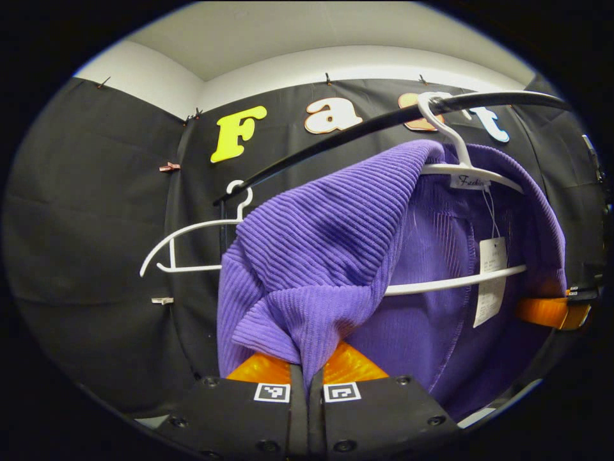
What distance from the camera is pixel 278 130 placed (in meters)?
0.799

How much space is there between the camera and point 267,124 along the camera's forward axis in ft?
2.696

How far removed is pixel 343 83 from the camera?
2.594 ft

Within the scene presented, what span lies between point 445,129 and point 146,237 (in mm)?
1072

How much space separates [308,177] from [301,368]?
0.705m

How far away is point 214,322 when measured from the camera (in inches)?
28.17

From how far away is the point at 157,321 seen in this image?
0.666 metres

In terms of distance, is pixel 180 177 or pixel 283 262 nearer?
pixel 283 262

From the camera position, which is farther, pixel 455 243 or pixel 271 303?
pixel 455 243

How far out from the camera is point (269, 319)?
100mm

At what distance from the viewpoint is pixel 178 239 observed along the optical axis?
83.7 cm

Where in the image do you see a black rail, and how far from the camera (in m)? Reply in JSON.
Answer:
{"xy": [345, 134], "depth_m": 0.204}

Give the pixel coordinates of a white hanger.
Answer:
(467, 169)

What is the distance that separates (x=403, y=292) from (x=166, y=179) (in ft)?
3.870

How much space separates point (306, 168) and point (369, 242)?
687 mm

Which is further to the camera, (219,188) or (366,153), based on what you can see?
(219,188)

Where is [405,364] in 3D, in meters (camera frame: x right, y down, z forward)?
(0.078, 0.119, 0.114)

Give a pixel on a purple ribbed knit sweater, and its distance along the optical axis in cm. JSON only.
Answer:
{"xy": [318, 256], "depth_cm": 10.2}

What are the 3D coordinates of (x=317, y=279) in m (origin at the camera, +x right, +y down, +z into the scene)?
(0.005, 0.027, 0.099)

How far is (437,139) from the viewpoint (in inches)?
24.33
